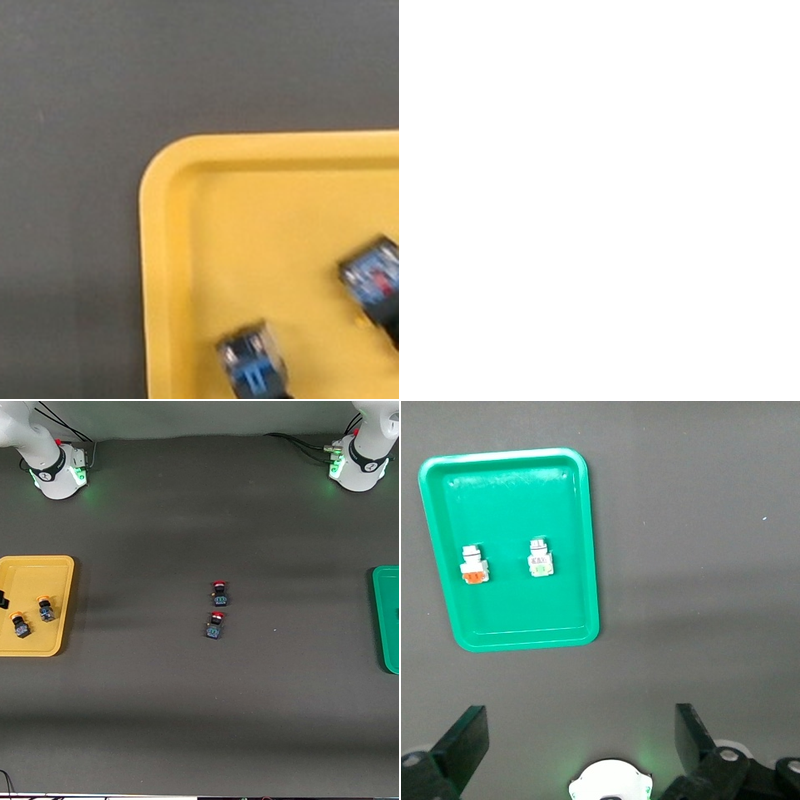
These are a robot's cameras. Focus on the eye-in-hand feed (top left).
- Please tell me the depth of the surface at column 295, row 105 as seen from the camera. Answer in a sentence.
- The surface at column 295, row 105 has a depth from the camera of 0.434 m.
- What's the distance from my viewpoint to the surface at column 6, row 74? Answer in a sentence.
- The depth of the surface at column 6, row 74 is 0.451 m.
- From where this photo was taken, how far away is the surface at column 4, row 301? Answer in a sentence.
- The distance between the lens and the surface at column 4, row 301 is 0.471 m.
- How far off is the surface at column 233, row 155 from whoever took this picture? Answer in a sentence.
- The surface at column 233, row 155 sits 0.410 m from the camera.
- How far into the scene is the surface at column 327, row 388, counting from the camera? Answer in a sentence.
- The surface at column 327, row 388 sits 0.453 m from the camera.
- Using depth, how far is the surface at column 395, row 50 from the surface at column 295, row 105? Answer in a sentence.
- The surface at column 295, row 105 lies at a distance from the surface at column 395, row 50 of about 0.063 m.
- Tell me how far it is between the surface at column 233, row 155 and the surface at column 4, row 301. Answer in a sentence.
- Between the surface at column 233, row 155 and the surface at column 4, row 301, the distance is 0.182 m.
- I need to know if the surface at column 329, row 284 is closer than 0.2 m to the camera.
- Nope.
